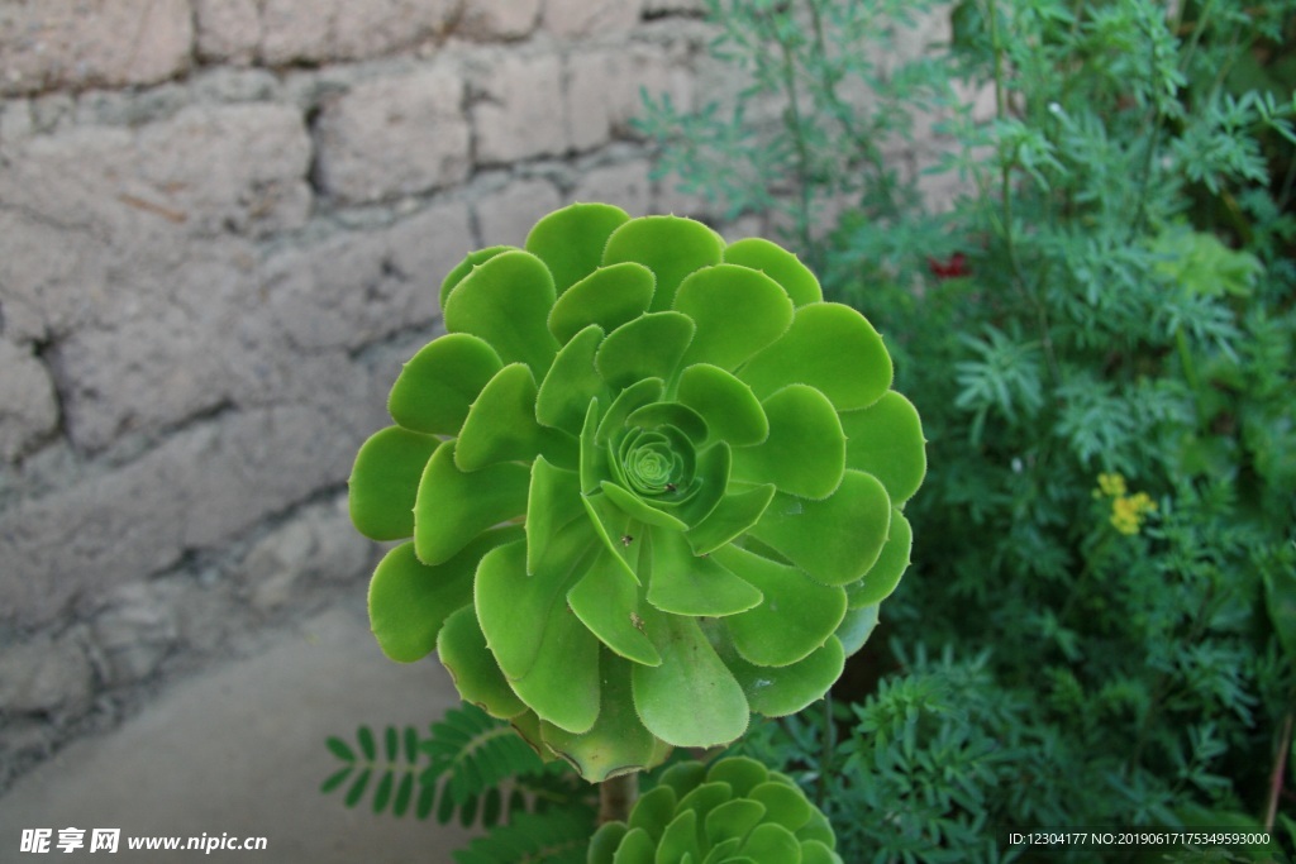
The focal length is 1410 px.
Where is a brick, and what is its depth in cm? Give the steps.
Position in the image: (157, 352)
Edge pixels: (68, 434), (251, 261)
Size in pixels = sqrt((251 - 68)^2 + (434 - 261)^2) = 252 px
Physical size ≈ 17.5 cm
Distance = focal length * physical size / size in pixels = 1410 * 17.5 / 252 = 97.9 cm
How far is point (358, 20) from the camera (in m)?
1.017
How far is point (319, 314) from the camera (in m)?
1.063
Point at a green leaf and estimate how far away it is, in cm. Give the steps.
Position in the image: (539, 635)
Edge pixels: (500, 547), (581, 731)
Size in pixels = sqrt((581 - 500)^2 + (731 - 547)^2) = 201 px
Physical size ≈ 7.8 cm
Distance = focal length * physical size / size in pixels = 1410 * 7.8 / 201 = 54.7 cm
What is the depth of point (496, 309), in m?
0.563
